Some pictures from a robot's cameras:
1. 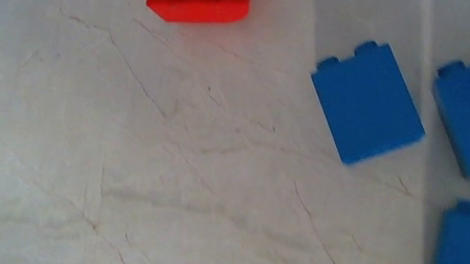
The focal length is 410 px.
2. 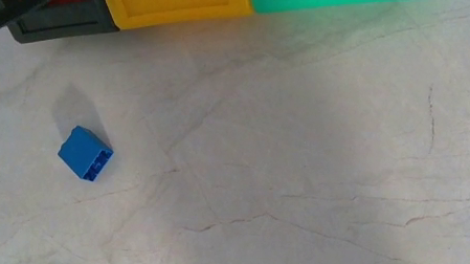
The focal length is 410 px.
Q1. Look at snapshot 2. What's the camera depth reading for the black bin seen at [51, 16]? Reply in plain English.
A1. It's about 36.2 cm away.

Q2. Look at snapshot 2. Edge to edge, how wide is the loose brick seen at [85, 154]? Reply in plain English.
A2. I'd say 4.1 cm.

